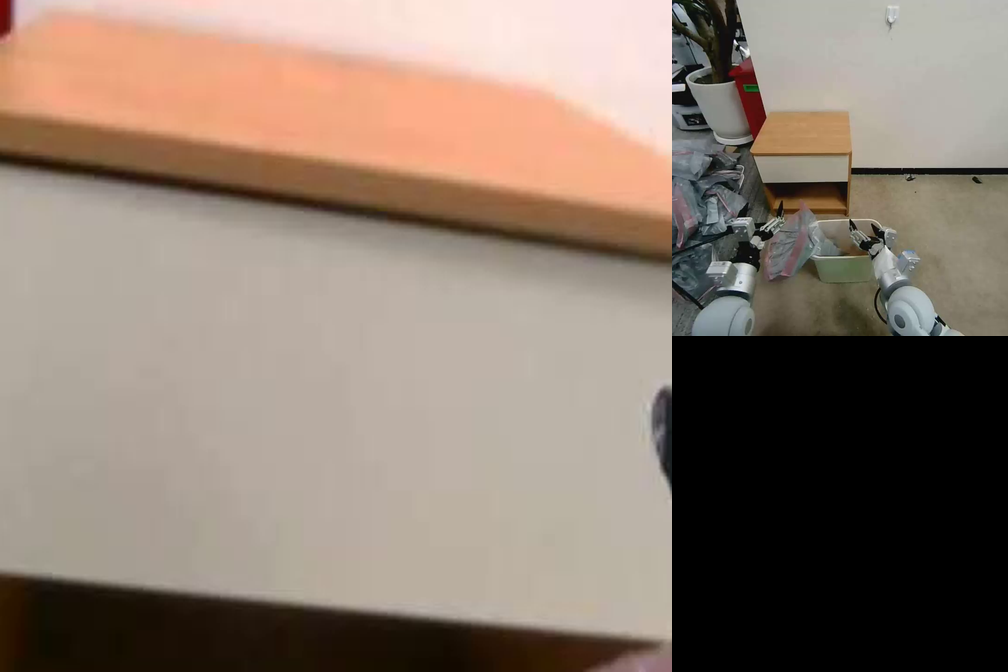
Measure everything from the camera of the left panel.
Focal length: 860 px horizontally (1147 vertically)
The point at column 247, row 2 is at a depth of 656 mm.
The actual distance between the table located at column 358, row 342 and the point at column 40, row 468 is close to 146 mm.
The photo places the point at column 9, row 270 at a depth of 342 mm.
